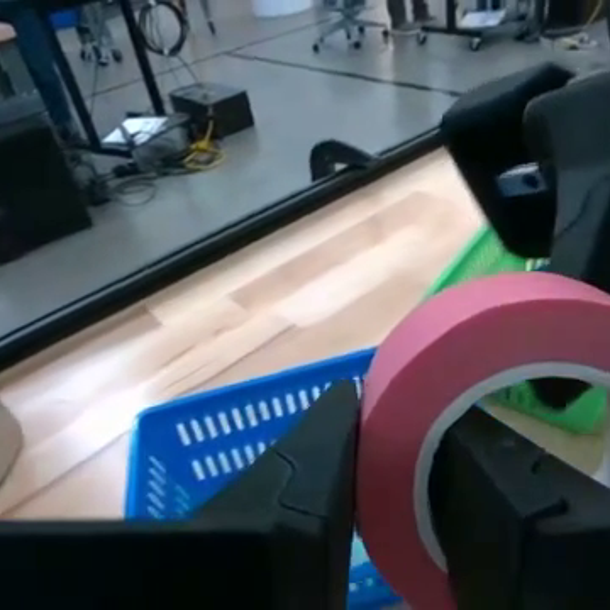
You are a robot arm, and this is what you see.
- Suppose two grippers wait at opposite side edges of the image. Which one, right or left, has the shorter reach to the blue tray at x=202, y=434?
- Left
- If this photo were flipped top-to-bottom, on which side would the pink tape roll at x=517, y=327 appear, right or left?
- Right
